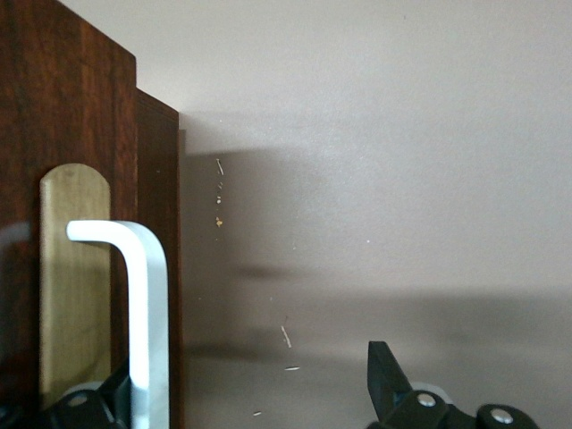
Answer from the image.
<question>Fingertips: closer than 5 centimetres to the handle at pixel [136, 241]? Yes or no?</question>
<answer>No</answer>
